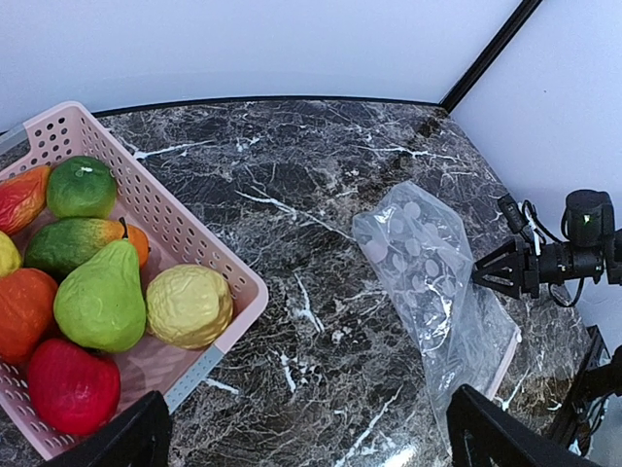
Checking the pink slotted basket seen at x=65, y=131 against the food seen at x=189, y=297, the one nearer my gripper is the food.
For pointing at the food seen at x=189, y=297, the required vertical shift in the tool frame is down.
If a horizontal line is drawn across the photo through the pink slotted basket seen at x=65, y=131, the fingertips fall below it.
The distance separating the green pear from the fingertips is 17.5 cm.
